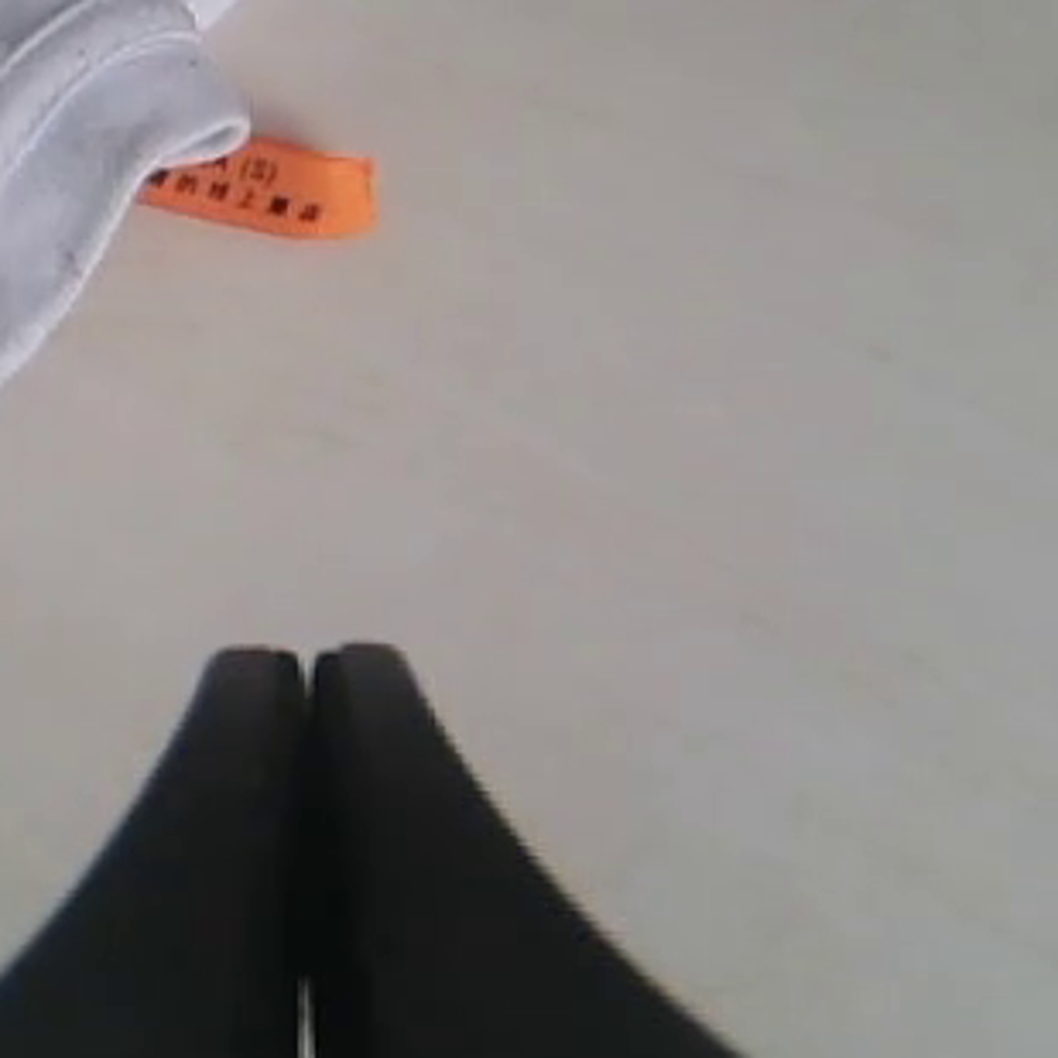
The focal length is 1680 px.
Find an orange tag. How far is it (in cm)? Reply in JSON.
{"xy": [285, 190], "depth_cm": 24.1}
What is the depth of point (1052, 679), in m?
0.216
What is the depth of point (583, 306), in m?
0.234
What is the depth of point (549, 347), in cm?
23.4
